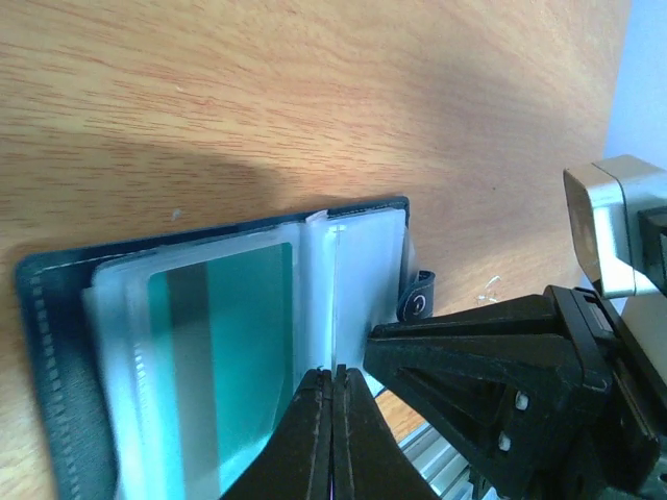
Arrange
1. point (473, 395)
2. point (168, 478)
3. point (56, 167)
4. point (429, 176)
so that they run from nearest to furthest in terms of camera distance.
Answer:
point (56, 167) → point (168, 478) → point (473, 395) → point (429, 176)

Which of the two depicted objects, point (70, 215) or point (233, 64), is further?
point (233, 64)

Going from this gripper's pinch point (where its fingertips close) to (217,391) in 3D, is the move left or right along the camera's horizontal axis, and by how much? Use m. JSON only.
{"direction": "left", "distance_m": 0.036}

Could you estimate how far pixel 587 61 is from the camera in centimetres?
41.9

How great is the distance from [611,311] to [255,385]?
14.9cm

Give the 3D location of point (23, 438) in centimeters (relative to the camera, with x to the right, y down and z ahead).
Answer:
(-7.4, 4.6, 9.7)

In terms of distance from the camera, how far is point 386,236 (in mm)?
181

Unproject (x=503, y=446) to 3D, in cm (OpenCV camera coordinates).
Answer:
(6.8, 7.7, 15.7)

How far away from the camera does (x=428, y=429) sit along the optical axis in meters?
0.279

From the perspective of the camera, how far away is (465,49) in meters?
0.225

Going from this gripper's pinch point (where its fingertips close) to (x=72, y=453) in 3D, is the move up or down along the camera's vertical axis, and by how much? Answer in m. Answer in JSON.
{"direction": "down", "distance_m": 0.019}

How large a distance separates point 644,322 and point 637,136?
0.562 meters

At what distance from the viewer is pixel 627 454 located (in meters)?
0.124

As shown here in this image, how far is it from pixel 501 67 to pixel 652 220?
18.6 centimetres

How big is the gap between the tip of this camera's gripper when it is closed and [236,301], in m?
0.046

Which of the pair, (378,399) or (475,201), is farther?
(475,201)

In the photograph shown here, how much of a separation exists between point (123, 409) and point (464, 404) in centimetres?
13.4

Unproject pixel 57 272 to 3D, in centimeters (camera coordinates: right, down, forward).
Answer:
(-6.4, 0.6, 9.5)

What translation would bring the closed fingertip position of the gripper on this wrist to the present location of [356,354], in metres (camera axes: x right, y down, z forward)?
(0.011, 0.013, 0.083)

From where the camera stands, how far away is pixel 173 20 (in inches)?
4.20

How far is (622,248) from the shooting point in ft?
0.413

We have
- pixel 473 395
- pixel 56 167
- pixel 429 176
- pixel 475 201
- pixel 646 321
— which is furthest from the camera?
pixel 475 201

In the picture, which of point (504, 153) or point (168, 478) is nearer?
point (168, 478)

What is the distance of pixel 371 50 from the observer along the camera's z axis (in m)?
0.167

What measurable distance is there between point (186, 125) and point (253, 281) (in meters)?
0.051

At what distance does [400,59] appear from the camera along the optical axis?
0.599 feet
